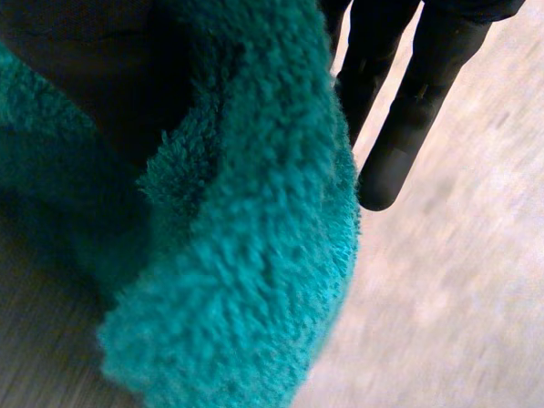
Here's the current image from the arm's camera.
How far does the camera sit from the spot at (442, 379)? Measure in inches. Maybe 20.2 in.
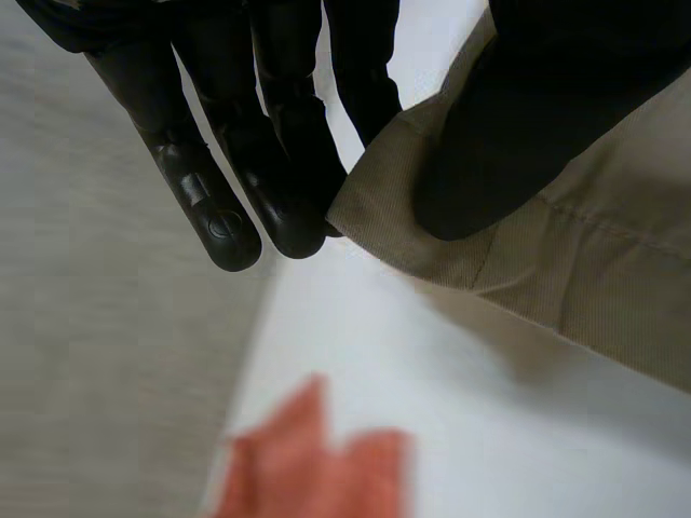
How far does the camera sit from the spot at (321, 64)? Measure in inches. Maybe 28.7 in.
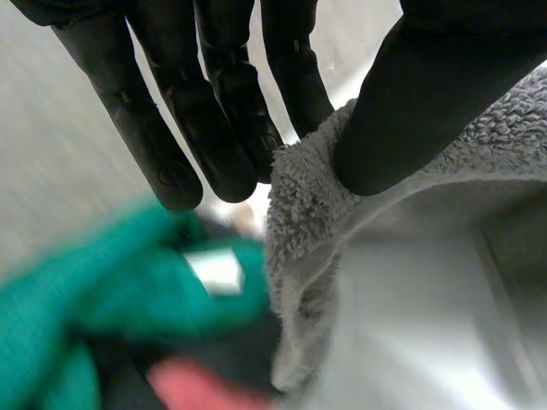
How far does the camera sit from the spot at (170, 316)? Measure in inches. Maybe 9.6 in.
